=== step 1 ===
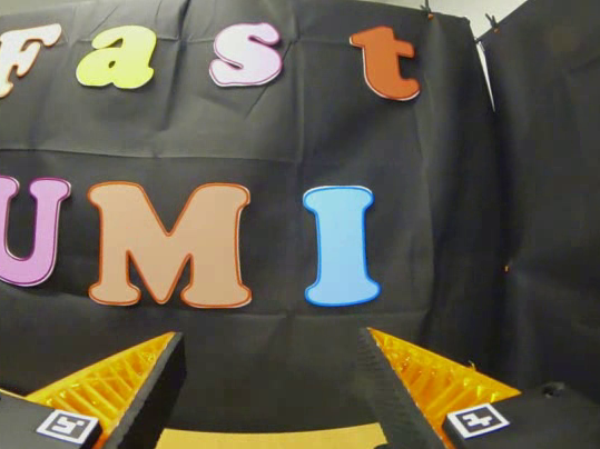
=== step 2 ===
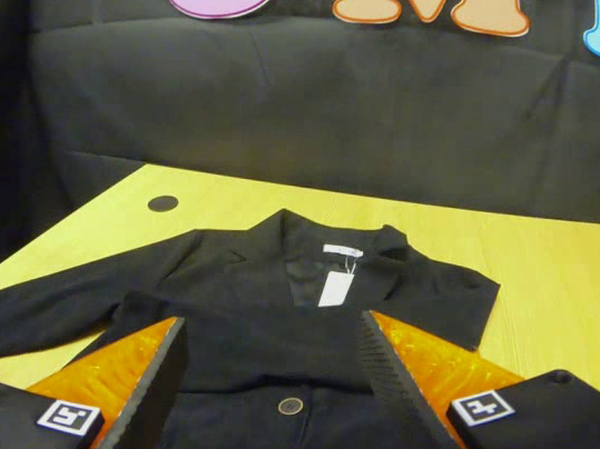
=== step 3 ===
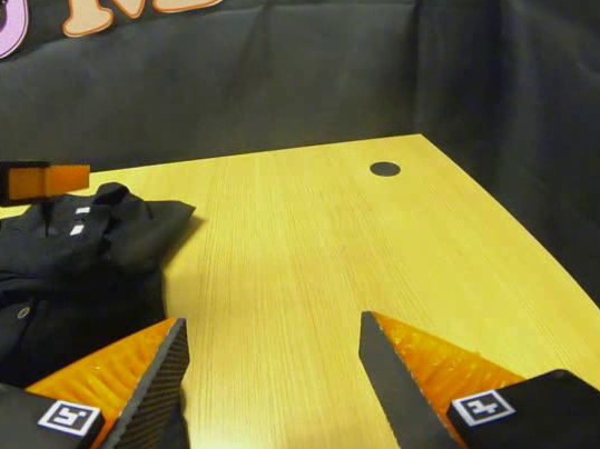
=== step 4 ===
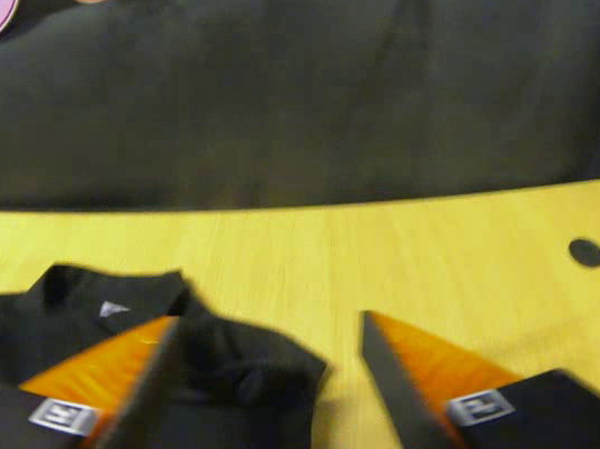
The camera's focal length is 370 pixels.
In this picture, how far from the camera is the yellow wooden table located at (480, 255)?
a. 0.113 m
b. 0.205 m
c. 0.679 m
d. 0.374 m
d

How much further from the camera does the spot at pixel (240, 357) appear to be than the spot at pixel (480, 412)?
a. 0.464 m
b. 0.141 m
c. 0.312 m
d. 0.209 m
d

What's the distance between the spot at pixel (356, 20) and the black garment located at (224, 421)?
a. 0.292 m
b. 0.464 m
b

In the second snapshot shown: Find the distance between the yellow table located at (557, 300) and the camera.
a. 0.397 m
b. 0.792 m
a

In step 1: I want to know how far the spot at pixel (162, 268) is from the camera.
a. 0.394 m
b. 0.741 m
b

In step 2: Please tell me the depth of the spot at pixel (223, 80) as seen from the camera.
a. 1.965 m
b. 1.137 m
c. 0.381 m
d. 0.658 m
d

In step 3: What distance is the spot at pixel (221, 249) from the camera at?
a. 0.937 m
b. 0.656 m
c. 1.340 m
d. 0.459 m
d

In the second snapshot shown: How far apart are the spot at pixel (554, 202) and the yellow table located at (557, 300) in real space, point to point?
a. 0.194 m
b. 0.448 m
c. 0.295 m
c

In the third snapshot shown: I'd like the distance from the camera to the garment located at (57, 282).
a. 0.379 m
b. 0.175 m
a

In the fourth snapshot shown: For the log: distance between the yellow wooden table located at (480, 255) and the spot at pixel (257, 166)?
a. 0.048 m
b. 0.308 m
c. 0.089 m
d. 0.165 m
b

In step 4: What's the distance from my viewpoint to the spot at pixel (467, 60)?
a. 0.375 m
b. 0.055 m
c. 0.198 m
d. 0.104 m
a

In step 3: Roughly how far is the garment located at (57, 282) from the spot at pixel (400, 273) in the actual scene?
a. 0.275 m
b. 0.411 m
b

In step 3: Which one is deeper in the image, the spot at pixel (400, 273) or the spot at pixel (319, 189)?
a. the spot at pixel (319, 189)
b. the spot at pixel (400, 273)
a

